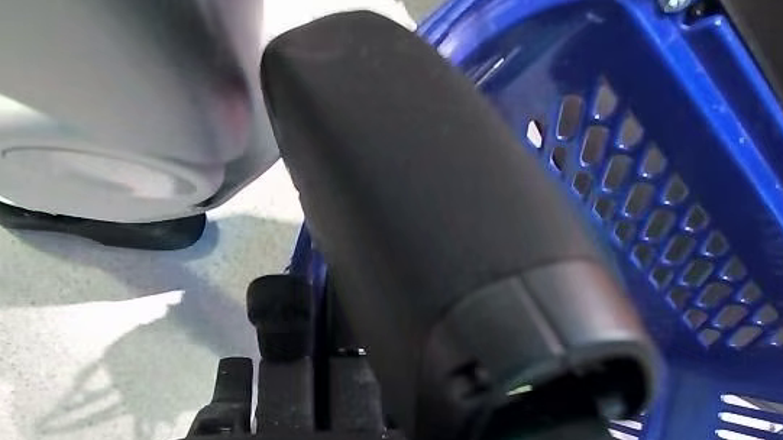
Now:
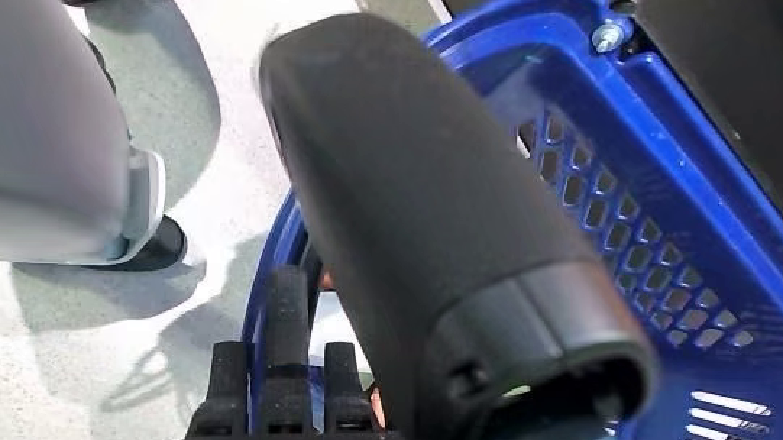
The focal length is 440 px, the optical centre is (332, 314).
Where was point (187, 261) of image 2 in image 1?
[206, 242]
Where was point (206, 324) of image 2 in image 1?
[219, 312]
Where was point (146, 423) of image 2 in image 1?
[150, 414]
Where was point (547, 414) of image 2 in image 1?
on the gripper
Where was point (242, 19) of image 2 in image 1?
[278, 3]
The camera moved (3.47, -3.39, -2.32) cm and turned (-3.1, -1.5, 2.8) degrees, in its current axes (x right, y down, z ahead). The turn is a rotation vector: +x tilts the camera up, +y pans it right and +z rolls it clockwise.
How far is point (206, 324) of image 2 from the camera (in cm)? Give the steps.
Match in image 1: (219, 312)
Lens distortion: small
Without the rotation = (219, 312) rotated by (3.1, 1.5, -2.8) degrees = (231, 293)
Shift in y = 293 - 324 = -31 px
Pixels from centre = 293 - 314 = -21 px
Depth = (focal length * move down - pixels from centre * move ahead) / shift = (440 * (-3.39) - (-21) * (-2.32)) / (-31) = (-1491.6 - 48.72) / (-31) = -1540.32 / (-31) = 49.7 cm
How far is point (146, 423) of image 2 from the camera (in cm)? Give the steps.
Match in image 1: (150, 414)
Lens distortion: small
Without the rotation = (150, 414) rotated by (3.1, 1.5, -2.8) degrees = (170, 397)
Shift in y = 397 - 423 = -26 px
Pixels from centre = 397 - 314 = 83 px
Depth = (focal length * move down - pixels from centre * move ahead) / shift = (440 * (-3.39) - 83 * (-2.32)) / (-26) = (-1491.6 - (-192.56)) / (-26) = -1299.04 / (-26) = 50.0 cm
